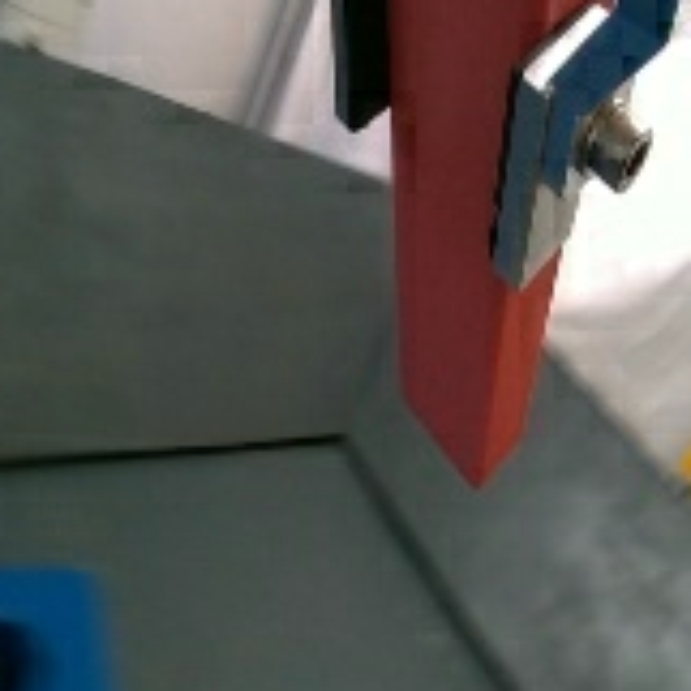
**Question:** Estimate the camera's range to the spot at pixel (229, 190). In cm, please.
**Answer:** Close to 57 cm.

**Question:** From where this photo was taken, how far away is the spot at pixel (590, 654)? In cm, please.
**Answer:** Approximately 53 cm.

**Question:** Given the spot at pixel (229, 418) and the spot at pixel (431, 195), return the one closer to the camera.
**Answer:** The spot at pixel (431, 195), it seems.

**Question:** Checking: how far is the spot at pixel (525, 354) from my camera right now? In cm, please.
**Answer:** I'd say 18 cm.

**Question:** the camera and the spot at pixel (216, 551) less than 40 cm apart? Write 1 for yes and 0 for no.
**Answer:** 0

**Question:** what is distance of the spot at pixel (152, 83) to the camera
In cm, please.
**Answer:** I'd estimate 102 cm.

